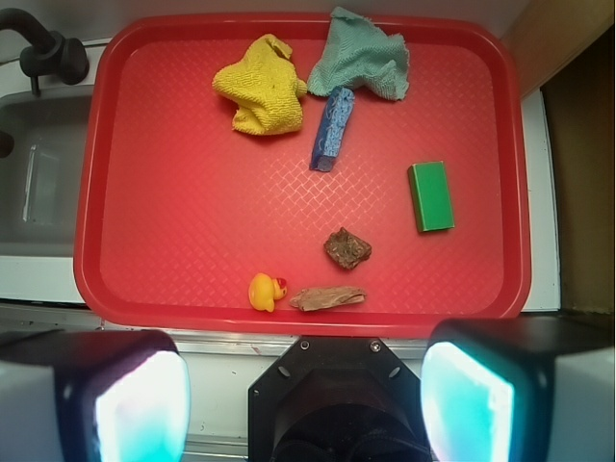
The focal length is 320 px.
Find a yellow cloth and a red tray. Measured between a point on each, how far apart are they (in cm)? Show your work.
Yellow cloth: at (262, 84), depth ≈ 27.0 cm
Red tray: at (192, 241), depth ≈ 28.7 cm
Difference in the image plane ≈ 15.0 cm
Depth difference = 28.7 − 27.0 = 1.7 cm
Total distance = √(difference in the image plane² + depth difference²) = √(15.0² + 1.7²) = 15.1 cm
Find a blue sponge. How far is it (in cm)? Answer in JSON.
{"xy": [331, 128], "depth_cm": 27.2}
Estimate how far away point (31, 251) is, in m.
0.30
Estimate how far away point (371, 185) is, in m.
0.29
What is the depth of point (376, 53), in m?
0.28
